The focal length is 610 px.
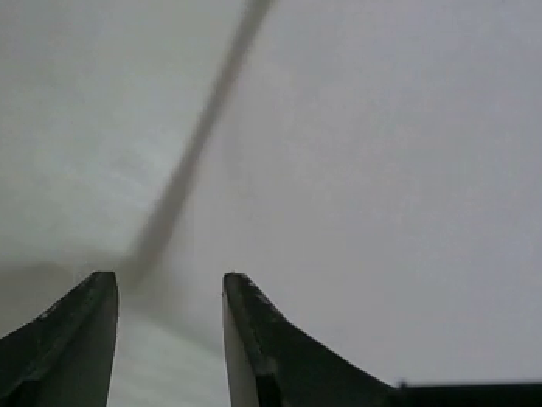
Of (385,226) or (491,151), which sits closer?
(385,226)

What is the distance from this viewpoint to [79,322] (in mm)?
108

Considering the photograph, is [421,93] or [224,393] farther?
[421,93]

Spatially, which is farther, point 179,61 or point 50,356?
point 179,61

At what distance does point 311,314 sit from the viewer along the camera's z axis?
0.22 meters

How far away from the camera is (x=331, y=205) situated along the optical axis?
0.728ft

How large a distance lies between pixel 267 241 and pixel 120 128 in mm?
64

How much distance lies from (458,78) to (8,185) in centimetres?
18.4

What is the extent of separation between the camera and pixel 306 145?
214mm

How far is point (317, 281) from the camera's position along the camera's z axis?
0.720 feet

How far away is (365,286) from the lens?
234 mm

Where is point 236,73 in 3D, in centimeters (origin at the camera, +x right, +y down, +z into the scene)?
(-1.1, -4.2, 19.6)

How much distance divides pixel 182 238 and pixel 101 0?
7.4 cm

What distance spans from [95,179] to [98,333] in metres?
0.06

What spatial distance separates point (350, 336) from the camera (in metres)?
0.23

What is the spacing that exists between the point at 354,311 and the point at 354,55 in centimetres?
9.4

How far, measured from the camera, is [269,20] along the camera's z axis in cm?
20.3

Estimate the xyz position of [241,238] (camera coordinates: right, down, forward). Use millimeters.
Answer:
(-10, 12, 200)

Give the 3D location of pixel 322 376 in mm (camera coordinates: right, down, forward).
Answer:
(7, 23, 83)

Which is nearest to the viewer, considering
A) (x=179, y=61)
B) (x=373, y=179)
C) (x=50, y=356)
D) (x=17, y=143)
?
(x=50, y=356)

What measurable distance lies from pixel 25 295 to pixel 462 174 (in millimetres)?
182

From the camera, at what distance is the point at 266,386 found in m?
0.08

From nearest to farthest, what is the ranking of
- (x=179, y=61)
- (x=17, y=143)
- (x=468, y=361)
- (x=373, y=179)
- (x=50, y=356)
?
(x=50, y=356)
(x=17, y=143)
(x=179, y=61)
(x=373, y=179)
(x=468, y=361)
